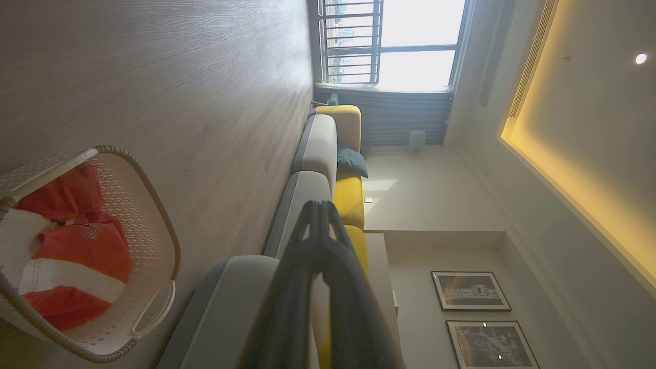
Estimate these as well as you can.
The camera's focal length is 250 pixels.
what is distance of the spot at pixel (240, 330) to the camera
Roughly 0.61 m.
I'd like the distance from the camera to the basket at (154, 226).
Roughly 0.48 m.
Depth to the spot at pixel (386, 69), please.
Roughly 3.83 m.
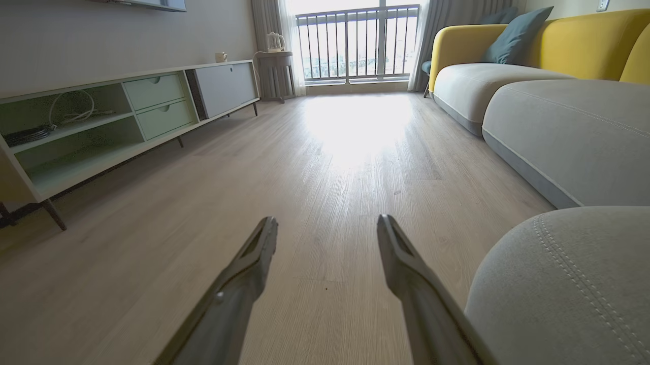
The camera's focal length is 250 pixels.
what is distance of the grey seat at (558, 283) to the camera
Roughly 0.23 m.
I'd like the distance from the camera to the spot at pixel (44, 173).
Roughly 0.99 m.
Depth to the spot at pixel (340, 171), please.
Roughly 1.24 m.
